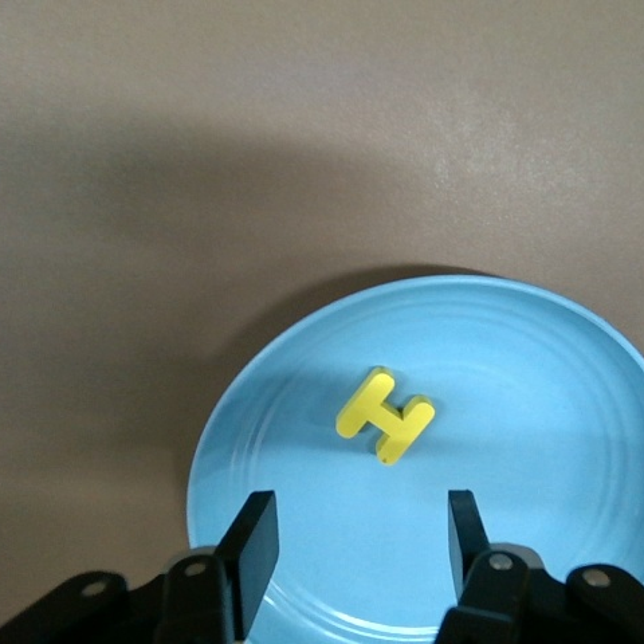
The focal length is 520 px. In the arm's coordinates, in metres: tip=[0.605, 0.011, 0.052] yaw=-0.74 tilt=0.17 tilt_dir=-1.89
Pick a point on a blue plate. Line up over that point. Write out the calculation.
Blue plate: pixel (608, 443)
Where the gripper would land: (359, 438)
Error right in the picture ~ 0.104 m
Error up in the picture ~ -0.007 m
Picture right, in the arm's axes = (cos(yaw), sin(yaw)) = (cos(-0.74), sin(-0.74)) = (0.738, -0.674)
Picture up, in the arm's axes = (-sin(yaw), cos(yaw)) = (0.674, 0.738)
Move = error right * picture right + error up * picture up = 0.104 * (0.738, -0.674) + (-0.007) * (0.674, 0.738) = (0.072, -0.075) m
New position = tip + move = (0.605, 0.011) + (0.072, -0.075) = (0.677, -0.064) m
Distance to move = sqrt(0.072**2 + (-0.075)**2) = 0.104 m
Lined up before the move (within 0.02 m)? 0.104 >= 0.02, so no
